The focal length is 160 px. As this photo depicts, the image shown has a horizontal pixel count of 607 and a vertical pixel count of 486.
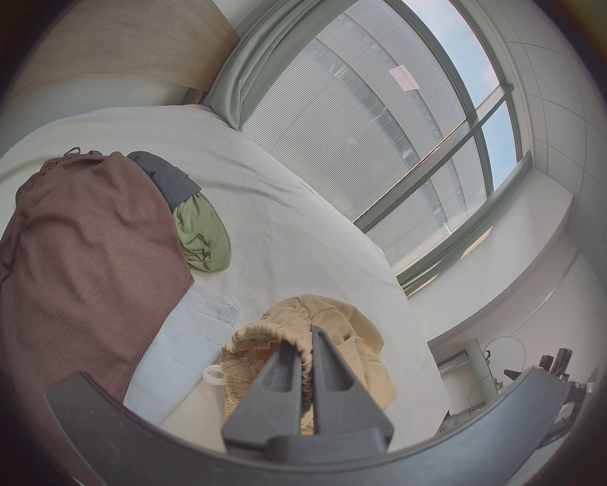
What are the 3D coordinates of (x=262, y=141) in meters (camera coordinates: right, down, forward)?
(-0.295, -0.734, 1.056)

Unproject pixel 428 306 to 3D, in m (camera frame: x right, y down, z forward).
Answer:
(1.510, 0.756, 1.605)

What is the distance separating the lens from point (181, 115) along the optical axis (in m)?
0.462

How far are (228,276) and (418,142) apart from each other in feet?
5.565

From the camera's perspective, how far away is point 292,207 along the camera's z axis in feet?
2.099

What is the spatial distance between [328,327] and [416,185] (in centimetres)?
158.5

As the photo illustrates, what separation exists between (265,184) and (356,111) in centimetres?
99.8

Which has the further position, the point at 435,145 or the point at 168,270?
the point at 435,145

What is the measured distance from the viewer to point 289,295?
326 millimetres

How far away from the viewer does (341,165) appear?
122.9cm

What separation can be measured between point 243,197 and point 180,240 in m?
0.254

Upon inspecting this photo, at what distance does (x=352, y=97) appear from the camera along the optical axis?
0.904 metres

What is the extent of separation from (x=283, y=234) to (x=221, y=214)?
7.11 inches

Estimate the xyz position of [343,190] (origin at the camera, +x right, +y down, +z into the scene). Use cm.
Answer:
(35.1, -46.1, 136.7)

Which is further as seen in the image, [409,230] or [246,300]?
[409,230]

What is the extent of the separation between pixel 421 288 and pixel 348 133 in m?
1.951

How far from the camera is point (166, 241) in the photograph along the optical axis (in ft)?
0.605

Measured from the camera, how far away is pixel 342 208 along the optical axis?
1.479m

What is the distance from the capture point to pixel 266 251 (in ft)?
1.190

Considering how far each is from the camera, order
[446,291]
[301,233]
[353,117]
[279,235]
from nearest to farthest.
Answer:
[279,235]
[301,233]
[353,117]
[446,291]

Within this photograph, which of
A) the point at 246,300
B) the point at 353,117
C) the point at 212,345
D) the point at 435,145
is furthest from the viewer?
the point at 435,145

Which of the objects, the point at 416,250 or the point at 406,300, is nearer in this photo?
the point at 406,300

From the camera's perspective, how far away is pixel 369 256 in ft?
3.429
